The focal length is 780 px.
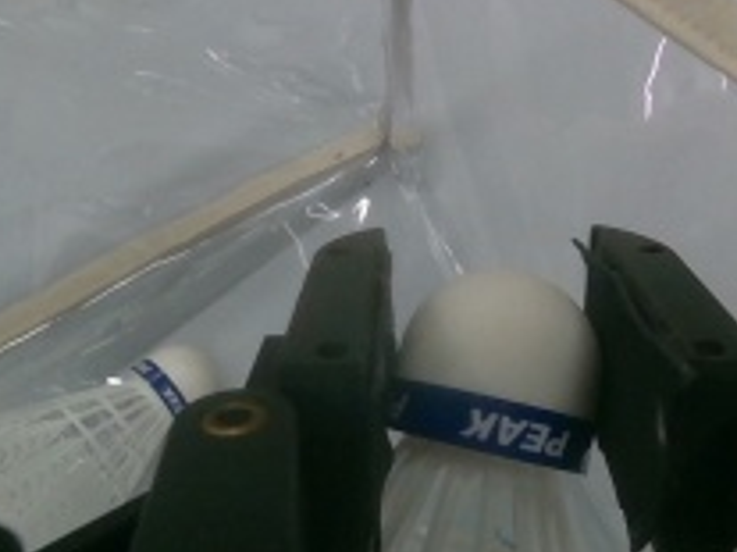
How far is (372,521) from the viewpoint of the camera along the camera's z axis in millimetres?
82

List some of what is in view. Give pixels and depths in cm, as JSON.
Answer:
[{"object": "shuttlecock", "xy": [489, 354], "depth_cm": 9.2}]

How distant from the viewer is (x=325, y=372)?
0.08 m

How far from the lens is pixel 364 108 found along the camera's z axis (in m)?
0.30

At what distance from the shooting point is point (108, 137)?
29.4 centimetres

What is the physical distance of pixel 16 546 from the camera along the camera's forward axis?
6.4 centimetres

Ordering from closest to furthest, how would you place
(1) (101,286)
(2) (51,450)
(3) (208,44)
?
1. (2) (51,450)
2. (1) (101,286)
3. (3) (208,44)

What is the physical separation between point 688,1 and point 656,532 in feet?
0.27

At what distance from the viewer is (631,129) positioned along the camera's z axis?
315mm

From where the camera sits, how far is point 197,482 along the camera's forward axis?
6.5 centimetres

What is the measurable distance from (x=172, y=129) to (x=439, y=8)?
4.69 inches

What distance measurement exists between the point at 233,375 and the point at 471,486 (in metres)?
0.20

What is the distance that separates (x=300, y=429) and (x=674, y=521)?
40 mm

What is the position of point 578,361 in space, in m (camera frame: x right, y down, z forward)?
(0.026, 0.010, 0.093)

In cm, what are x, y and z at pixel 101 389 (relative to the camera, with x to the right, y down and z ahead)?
(-8.8, 3.8, 26.4)

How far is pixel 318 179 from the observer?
29.5 centimetres

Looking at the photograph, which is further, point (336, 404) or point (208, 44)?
point (208, 44)

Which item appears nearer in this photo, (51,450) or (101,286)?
(51,450)
